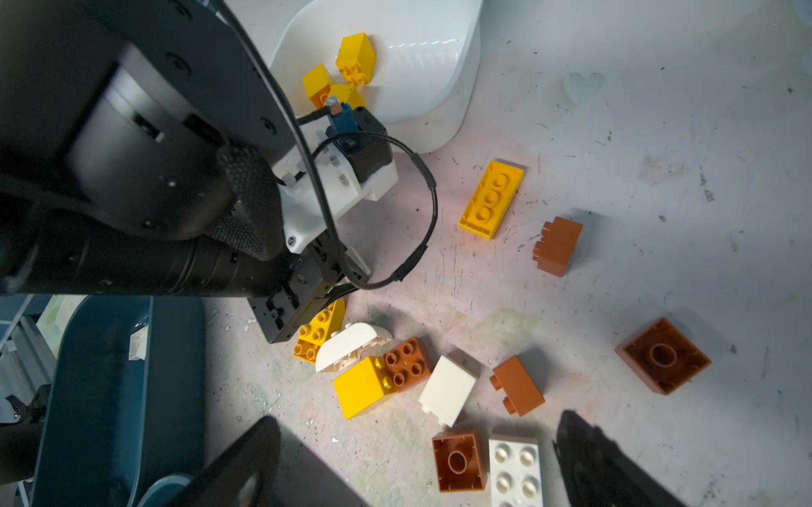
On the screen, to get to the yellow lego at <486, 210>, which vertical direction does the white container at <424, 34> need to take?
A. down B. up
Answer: A
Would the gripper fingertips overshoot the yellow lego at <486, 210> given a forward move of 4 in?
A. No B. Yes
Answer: A
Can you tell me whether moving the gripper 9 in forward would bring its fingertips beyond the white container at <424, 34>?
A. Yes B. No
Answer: B
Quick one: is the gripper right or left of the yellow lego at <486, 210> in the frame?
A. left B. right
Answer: A
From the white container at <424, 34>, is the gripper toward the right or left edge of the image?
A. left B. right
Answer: A
